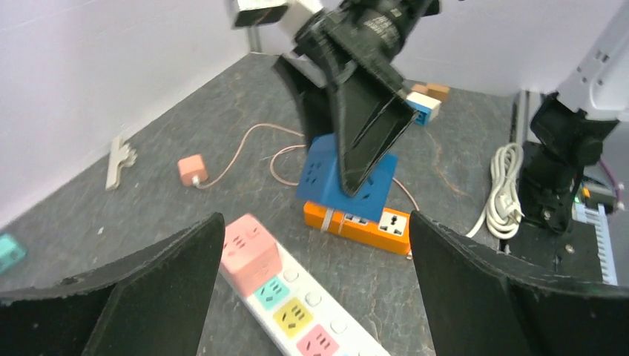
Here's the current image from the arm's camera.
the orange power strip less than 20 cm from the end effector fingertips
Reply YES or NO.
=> NO
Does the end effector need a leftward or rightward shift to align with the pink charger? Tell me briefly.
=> Hmm, left.
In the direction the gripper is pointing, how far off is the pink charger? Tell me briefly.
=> 7.1 cm or so.
